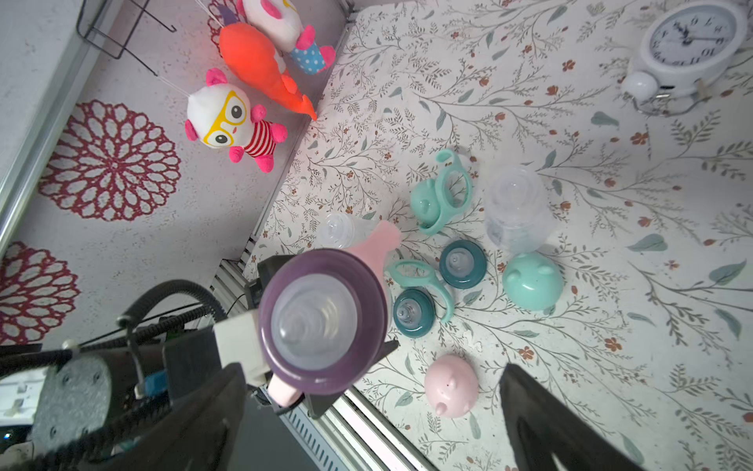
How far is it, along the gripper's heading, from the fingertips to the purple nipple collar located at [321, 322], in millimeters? Approximately 22 mm.
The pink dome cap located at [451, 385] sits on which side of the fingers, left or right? Right, as far as I can tell.
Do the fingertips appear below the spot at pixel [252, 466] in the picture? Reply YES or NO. NO.
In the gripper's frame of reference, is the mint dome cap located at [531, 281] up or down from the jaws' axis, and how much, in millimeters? Shift 99 mm down.
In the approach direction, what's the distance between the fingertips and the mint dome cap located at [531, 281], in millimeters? About 190 mm, forward only.
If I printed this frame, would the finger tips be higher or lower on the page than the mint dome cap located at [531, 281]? In the frame, the finger tips appear lower than the mint dome cap located at [531, 281].
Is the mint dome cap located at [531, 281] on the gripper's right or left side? Right, that's it.
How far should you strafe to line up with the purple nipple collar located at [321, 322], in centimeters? About 2.3 cm to the left, I think.
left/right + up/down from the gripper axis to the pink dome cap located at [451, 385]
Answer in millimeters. Shift 93 mm to the right and 214 mm down.
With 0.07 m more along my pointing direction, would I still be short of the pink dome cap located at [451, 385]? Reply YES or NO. YES
